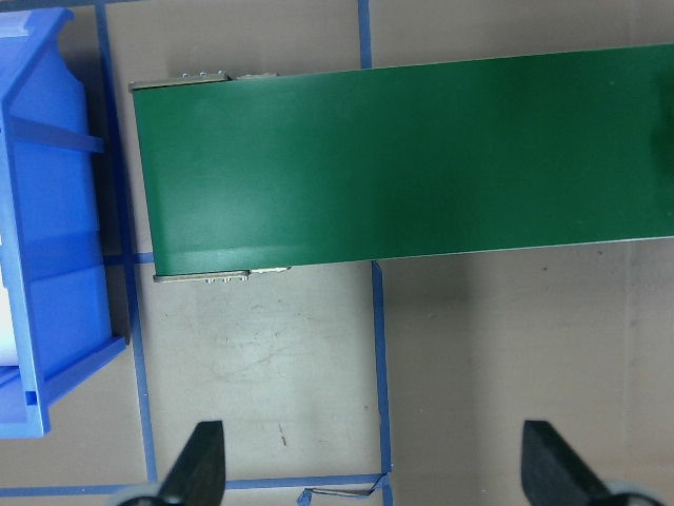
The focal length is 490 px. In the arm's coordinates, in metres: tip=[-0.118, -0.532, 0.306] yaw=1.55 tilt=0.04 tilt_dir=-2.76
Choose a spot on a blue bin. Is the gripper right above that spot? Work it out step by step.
Blue bin: at (55, 320)
Going straight down, the gripper lands at: (360, 290)
Gap right in the picture ≈ -0.241 m
Gap up in the picture ≈ -0.007 m
Picture right, in the arm's axes = (cos(yaw), sin(yaw)) = (cos(1.55), sin(1.55)) = (0.021, 1.000)
Picture up, in the arm's axes = (-sin(yaw), cos(yaw)) = (-1.000, 0.021)
Move = gap right × picture right + gap up × picture up = -0.241 × (0.021, 1.000) + (-0.007) × (-1.000, 0.021) = (0.002, -0.241) m
Target = tip + move = (-0.118, -0.532) + (0.002, -0.241) = (-0.116, -0.773) m
Length of the move = √(0.002² + (-0.241)²) = 0.241 m
Lined up (within 0.02 m)? 0.241 ≥ 0.02, so no
